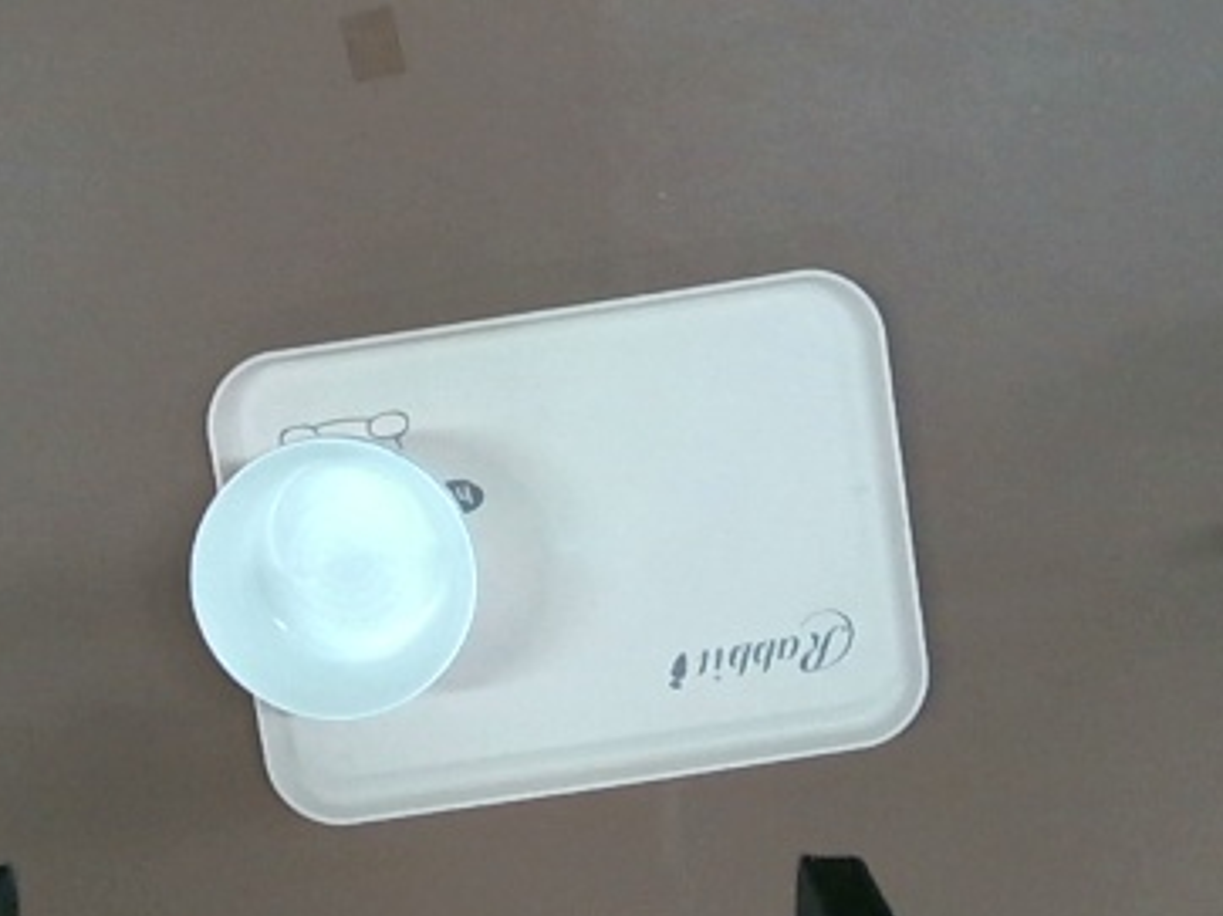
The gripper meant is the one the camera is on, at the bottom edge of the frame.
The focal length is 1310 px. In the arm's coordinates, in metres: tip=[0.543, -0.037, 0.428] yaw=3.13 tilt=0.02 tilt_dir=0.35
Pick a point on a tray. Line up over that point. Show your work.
Tray: pixel (724, 481)
Going straight down, the gripper lands at: (497, 435)
Error right in the image ≈ 0.102 m
Error up in the image ≈ -0.023 m
Image right, in the arm's axes = (cos(yaw), sin(yaw)) = (cos(3.13), sin(3.13)) = (-1.000, 0.012)
Image up, in the arm's axes = (-sin(yaw), cos(yaw)) = (-0.012, -1.000)
Move = error right × image right + error up × image up = 0.102 × (-1.000, 0.012) + (-0.023) × (-0.012, -1.000) = (-0.102, 0.024) m
Target = tip + move = (0.543, -0.037) + (-0.102, 0.024) = (0.441, -0.013) m
Distance to move = √((-0.102)² + 0.024²) = 0.105 m
Lined up before moving (within 0.02 m)? 0.105 ≥ 0.02, so no
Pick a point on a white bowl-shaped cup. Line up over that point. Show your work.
White bowl-shaped cup: pixel (336, 583)
Going straight down, the gripper lands at: (497, 435)
Error right in the image ≈ -0.073 m
Error up in the image ≈ -0.064 m
Image right, in the arm's axes = (cos(yaw), sin(yaw)) = (cos(3.13), sin(3.13)) = (-1.000, 0.012)
Image up, in the arm's axes = (-sin(yaw), cos(yaw)) = (-0.012, -1.000)
Move = error right × image right + error up × image up = -0.073 × (-1.000, 0.012) + (-0.064) × (-0.012, -1.000) = (0.074, 0.063) m
Target = tip + move = (0.543, -0.037) + (0.074, 0.063) = (0.617, 0.026) m
Distance to move = √(0.074² + 0.063²) = 0.097 m
Lined up before moving (within 0.02 m)? 0.097 ≥ 0.02, so no
